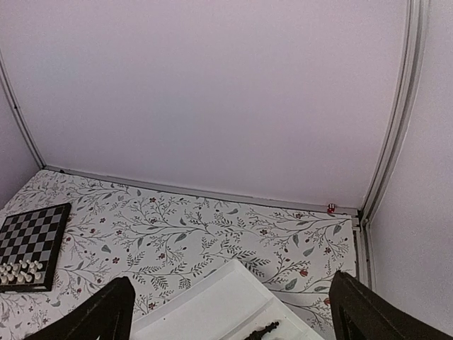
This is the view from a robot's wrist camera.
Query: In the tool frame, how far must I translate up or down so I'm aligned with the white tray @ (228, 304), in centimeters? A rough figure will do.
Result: It's 29cm down in the gripper's frame.
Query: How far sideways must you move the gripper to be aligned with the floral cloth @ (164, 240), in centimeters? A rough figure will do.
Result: I'd say 14cm to the left.
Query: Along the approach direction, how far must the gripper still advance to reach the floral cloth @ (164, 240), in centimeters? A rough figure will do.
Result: 32cm more.
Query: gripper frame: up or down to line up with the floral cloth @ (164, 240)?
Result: Move down.
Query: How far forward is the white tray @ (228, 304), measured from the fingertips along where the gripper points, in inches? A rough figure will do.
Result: Approx. 7in.
